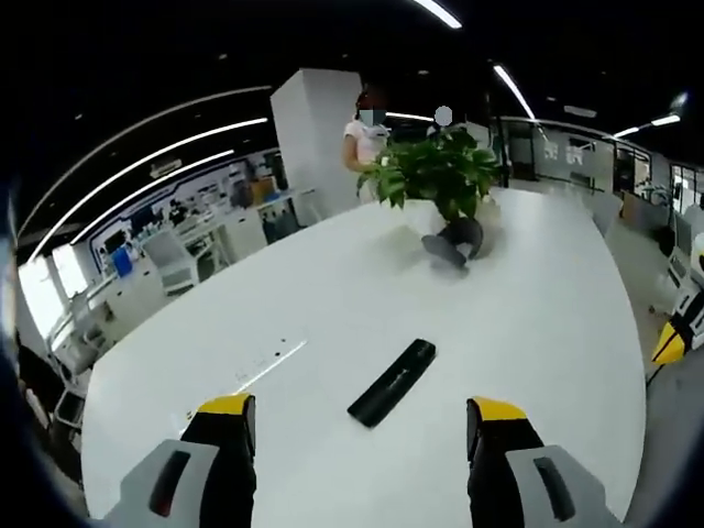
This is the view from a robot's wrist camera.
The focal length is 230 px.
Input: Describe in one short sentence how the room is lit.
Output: Long, bright strip lights on a dark ceiling light the room, with some daylight coming through windows.
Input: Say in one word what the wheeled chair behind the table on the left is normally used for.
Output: Sitting
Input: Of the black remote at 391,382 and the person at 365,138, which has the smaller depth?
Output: the black remote
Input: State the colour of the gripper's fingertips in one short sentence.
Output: The gripper's fingertips are yellow.
